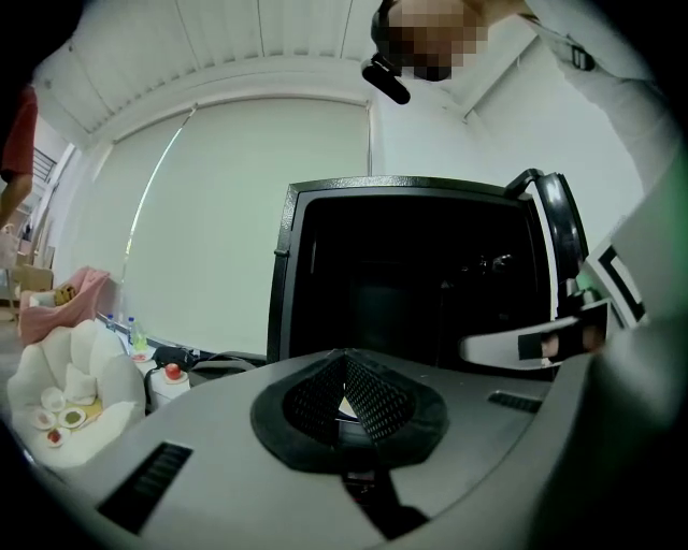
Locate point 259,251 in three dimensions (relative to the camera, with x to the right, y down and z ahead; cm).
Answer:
(-44.7, -10.9, 80.2)

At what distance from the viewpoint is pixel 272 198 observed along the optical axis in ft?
2.79

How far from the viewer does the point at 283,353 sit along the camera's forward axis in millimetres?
177

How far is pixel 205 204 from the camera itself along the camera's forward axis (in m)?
0.78

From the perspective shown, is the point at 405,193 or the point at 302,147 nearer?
the point at 405,193

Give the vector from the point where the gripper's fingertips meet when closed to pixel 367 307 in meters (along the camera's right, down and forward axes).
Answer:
(0.063, 0.056, 0.379)

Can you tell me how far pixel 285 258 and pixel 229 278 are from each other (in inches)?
30.68

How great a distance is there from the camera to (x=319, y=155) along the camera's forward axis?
0.93m

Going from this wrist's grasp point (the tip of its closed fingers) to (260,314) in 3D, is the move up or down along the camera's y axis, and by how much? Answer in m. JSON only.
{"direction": "down", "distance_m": 0.162}

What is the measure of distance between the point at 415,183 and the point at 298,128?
1.30m

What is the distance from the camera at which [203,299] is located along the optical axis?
28.37 inches

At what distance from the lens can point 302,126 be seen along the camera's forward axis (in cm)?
94.6

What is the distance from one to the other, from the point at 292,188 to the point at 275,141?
1.14 meters

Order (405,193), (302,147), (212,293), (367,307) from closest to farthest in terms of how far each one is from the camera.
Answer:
1. (405,193)
2. (367,307)
3. (212,293)
4. (302,147)

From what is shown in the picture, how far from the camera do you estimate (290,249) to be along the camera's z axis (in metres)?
0.19

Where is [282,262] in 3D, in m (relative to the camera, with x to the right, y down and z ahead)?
(-0.077, -0.012, 0.194)

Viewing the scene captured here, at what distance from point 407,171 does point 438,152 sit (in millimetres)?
317

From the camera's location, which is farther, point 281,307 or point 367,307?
point 367,307

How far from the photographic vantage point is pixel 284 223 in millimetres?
200

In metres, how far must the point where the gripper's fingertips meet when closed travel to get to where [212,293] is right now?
0.95

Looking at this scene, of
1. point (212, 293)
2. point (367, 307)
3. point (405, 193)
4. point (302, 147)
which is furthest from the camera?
point (302, 147)

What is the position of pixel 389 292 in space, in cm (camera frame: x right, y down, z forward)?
(13.9, 6.2, 48.2)

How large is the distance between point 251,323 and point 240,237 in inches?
18.35

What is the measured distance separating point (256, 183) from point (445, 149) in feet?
3.99

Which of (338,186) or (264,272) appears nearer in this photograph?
(338,186)

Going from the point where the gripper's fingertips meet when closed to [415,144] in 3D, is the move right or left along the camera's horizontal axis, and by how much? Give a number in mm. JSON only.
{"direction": "right", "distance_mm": 432}

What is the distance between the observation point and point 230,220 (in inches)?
31.22
